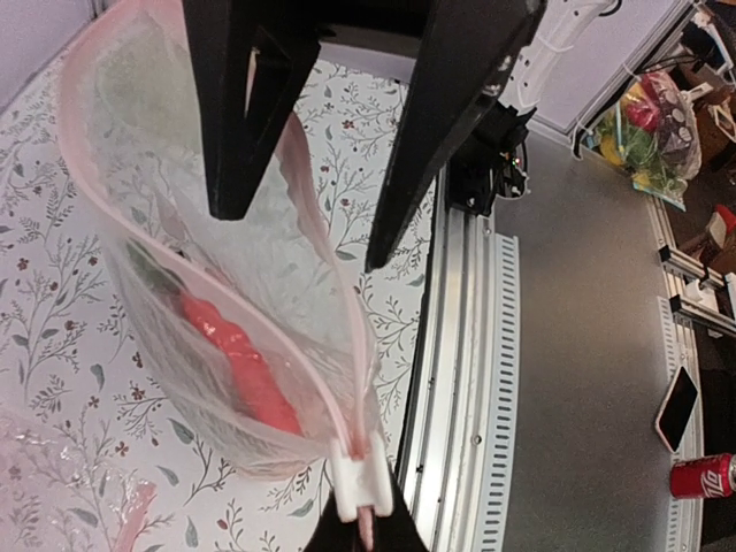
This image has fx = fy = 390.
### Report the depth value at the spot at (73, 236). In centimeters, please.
37.2

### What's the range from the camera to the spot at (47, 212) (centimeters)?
37.4

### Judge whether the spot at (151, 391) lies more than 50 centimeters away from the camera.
nope

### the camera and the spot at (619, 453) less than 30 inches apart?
yep

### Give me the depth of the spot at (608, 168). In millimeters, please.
698

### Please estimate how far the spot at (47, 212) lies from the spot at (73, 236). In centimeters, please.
6.0

